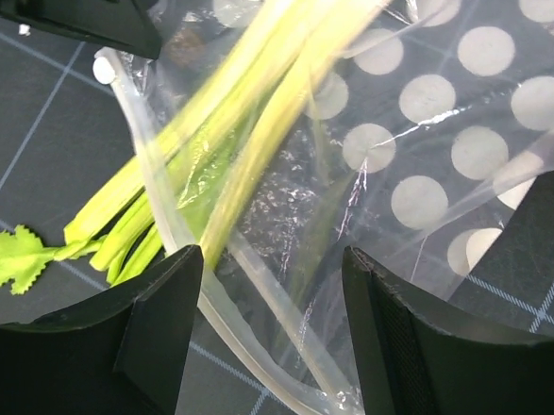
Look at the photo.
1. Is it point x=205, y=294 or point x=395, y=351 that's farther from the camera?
point x=205, y=294
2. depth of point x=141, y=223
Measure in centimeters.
21.5 centimeters
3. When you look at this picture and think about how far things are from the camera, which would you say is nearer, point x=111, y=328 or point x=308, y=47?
point x=111, y=328
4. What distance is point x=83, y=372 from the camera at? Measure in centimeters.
6.0 centimeters
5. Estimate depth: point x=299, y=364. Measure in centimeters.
19.9 centimeters
